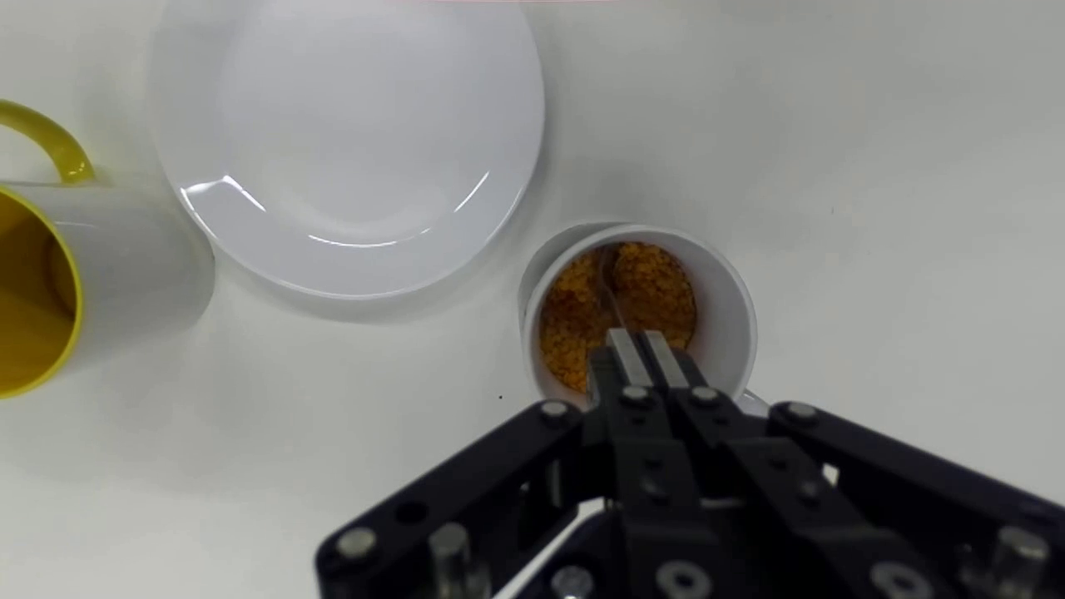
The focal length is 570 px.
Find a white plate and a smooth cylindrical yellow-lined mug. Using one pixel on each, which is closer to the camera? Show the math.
White plate: at (345, 111), depth: about 28.7 cm
Smooth cylindrical yellow-lined mug: at (105, 260), depth: about 22.1 cm
Comparison: 22.1 < 28.7
Closer to the camera: smooth cylindrical yellow-lined mug
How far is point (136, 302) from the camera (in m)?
0.240
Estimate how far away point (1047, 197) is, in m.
0.310
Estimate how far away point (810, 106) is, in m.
0.299
